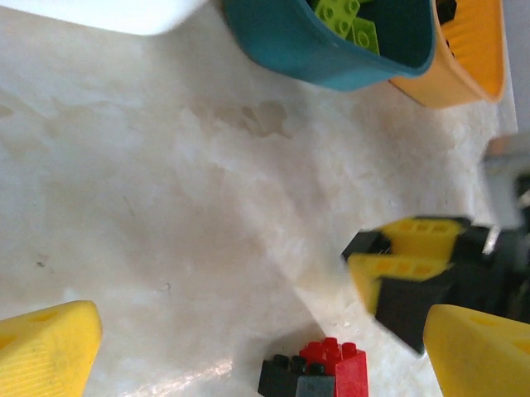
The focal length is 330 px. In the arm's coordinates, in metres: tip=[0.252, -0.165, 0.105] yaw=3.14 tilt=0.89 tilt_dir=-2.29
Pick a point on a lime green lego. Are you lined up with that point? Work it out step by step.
Lime green lego: at (337, 14)
Spot straight below the gripper: (147, 291)
Gap right in the image ≈ 0.112 m
Gap up in the image ≈ 0.192 m
Image right, in the arm's axes = (cos(yaw), sin(yaw)) = (cos(3.14), sin(3.14)) = (-1.000, 0.002)
Image up, in the arm's axes = (-sin(yaw), cos(yaw)) = (-0.002, -1.000)
Move = gap right × image right + gap up × image up = 0.112 × (-1.000, 0.002) + 0.192 × (-0.002, -1.000) = (-0.112, -0.192) m
New position = tip + move = (0.252, -0.165) + (-0.112, -0.192) = (0.140, -0.357) m
Distance to move = √((-0.112)² + (-0.192)²) = 0.222 m
Lined up (within 0.02 m)? 0.222 ≥ 0.02, so no
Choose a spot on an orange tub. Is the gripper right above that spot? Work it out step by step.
Orange tub: at (475, 58)
Spot straight below the gripper: (147, 291)
Gap right in the image ≈ 0.339 m
Gap up in the image ≈ 0.243 m
Image right, in the arm's axes = (cos(yaw), sin(yaw)) = (cos(3.14), sin(3.14)) = (-1.000, 0.002)
Image up, in the arm's axes = (-sin(yaw), cos(yaw)) = (-0.002, -1.000)
Move = gap right × image right + gap up × image up = 0.339 × (-1.000, 0.002) + 0.243 × (-0.002, -1.000) = (-0.339, -0.242) m
New position = tip + move = (0.252, -0.165) + (-0.339, -0.242) = (-0.087, -0.407) m
Distance to move = √((-0.339)² + (-0.242)²) = 0.417 m
Lined up (within 0.02 m)? 0.417 ≥ 0.02, so no
